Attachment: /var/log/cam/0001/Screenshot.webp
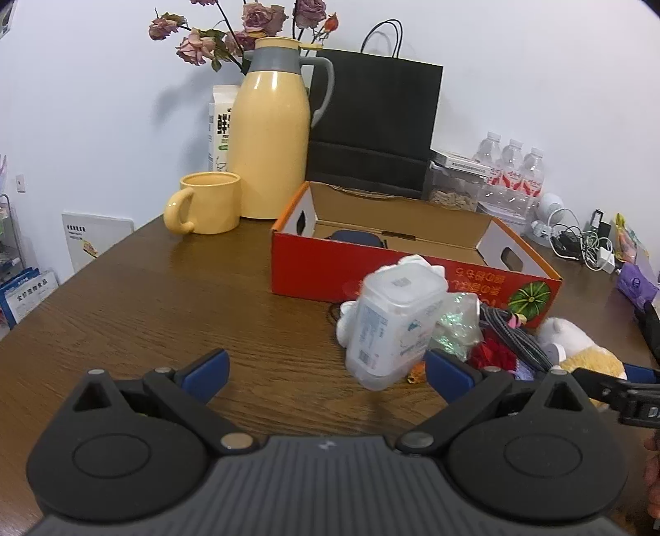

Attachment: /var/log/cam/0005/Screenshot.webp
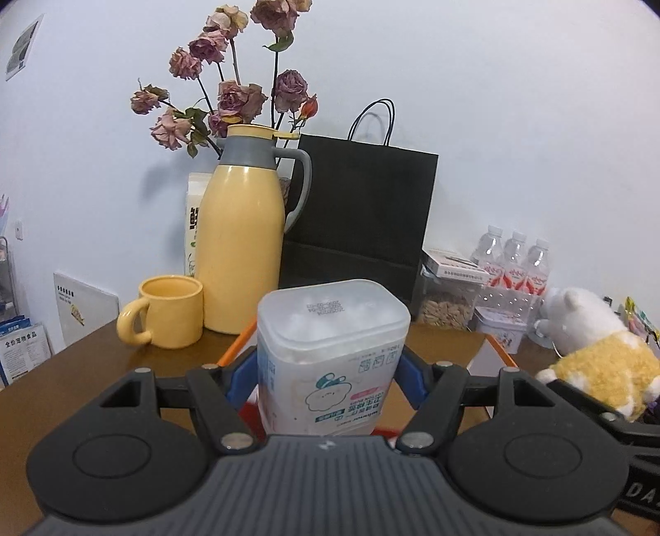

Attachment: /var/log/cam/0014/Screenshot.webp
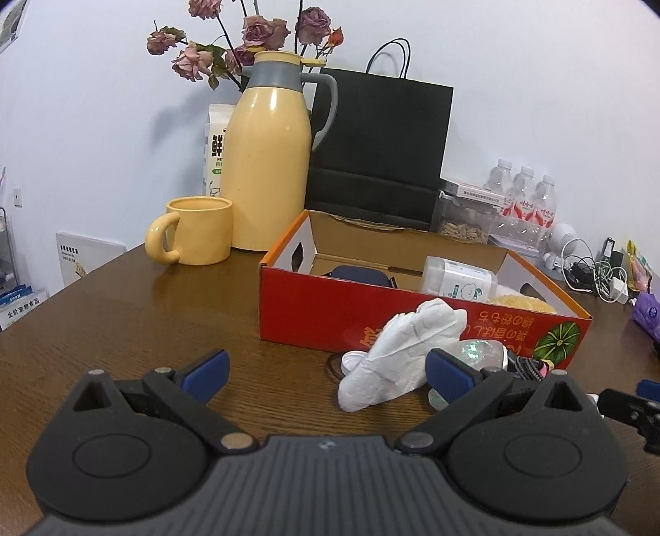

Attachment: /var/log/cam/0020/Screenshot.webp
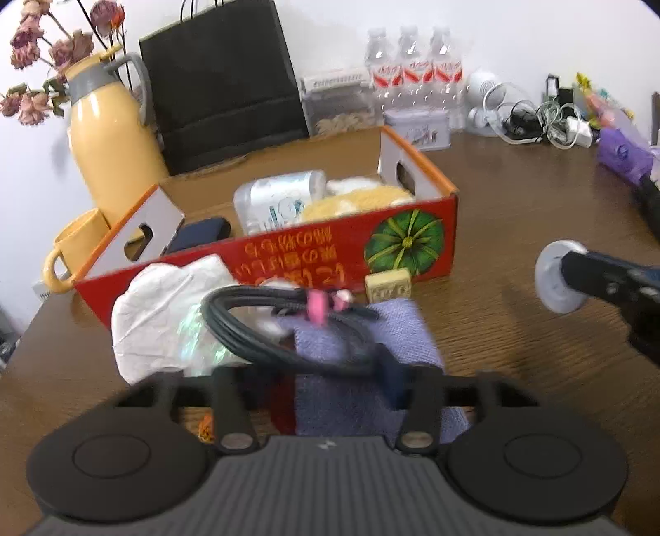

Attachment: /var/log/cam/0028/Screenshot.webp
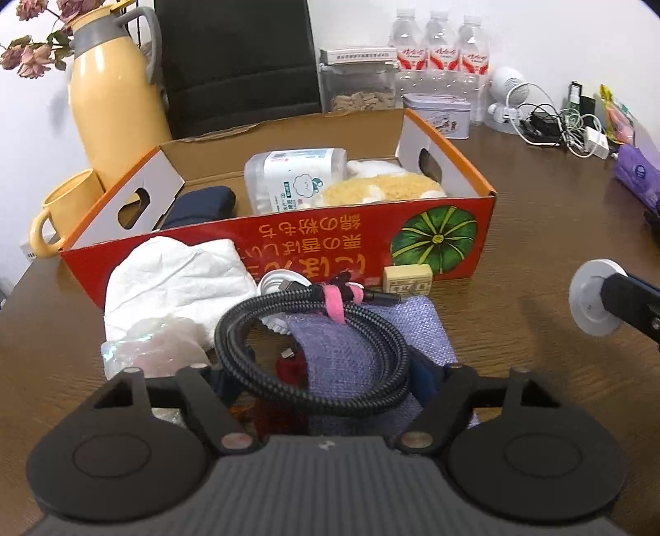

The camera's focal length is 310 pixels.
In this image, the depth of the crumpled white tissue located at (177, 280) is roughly 16.1 cm.
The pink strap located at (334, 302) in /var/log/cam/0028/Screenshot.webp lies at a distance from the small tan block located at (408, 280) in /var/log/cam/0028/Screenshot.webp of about 6.3 cm.
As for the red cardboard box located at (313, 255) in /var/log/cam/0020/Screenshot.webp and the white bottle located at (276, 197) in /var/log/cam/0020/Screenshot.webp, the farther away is the white bottle.
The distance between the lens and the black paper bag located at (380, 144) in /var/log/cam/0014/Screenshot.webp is 51.9 cm.
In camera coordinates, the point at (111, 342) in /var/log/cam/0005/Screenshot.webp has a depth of 35.4 cm.
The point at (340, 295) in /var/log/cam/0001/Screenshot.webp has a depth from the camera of 31.0 cm.
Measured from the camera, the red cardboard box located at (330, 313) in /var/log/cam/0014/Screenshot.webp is 24.1 cm away.
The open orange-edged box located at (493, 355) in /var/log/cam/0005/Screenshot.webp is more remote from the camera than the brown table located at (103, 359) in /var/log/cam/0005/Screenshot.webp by 6.7 cm.
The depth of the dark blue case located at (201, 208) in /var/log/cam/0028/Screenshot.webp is 26.7 cm.
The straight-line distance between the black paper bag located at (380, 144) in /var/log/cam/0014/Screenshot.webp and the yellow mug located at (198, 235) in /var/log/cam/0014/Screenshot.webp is 35.3 cm.
